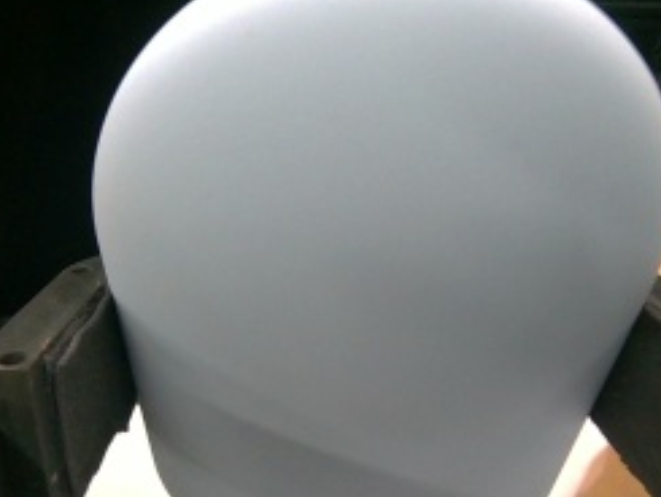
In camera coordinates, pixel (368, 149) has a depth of 6.7 centimeters.
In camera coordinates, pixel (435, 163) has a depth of 6.7 centimeters.
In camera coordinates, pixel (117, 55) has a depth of 102.7 centimeters.
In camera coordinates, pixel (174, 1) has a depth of 107.5 centimeters.
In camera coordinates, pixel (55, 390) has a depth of 7.0 centimeters.
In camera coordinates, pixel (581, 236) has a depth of 7.1 centimeters.
